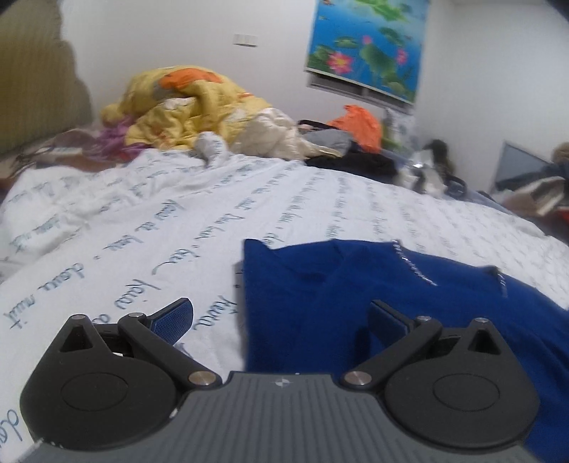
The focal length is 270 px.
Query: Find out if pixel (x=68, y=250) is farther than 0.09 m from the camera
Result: yes
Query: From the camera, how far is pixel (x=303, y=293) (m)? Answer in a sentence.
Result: It's 0.200 m away.
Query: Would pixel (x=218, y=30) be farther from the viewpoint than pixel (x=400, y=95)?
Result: no
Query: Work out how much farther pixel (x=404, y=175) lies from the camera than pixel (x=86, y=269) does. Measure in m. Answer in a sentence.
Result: My estimate is 0.583 m.
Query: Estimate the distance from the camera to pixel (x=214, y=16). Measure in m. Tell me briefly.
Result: Depth: 1.471 m.
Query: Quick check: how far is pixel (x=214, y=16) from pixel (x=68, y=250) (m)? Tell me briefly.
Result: Roughly 2.181 m.
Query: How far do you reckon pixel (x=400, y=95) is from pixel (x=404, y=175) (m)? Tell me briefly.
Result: 2.015 m or so.
